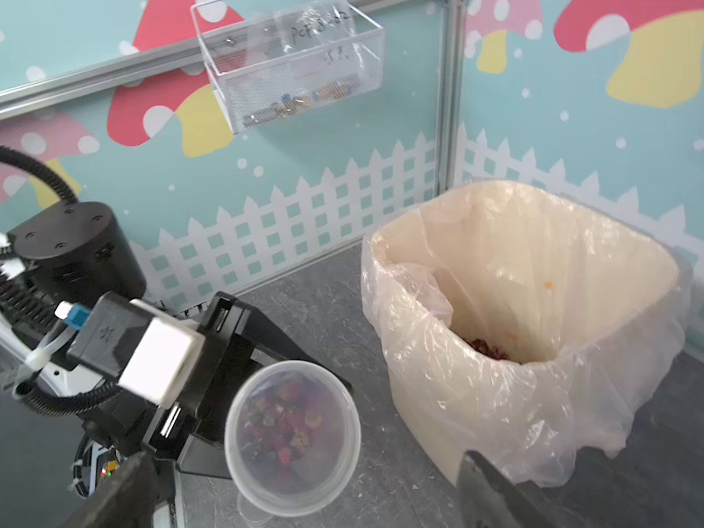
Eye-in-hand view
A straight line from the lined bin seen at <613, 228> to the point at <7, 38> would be 0.758 m long.
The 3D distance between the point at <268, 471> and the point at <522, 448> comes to 0.192 m.
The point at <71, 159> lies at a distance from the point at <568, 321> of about 0.739 m.
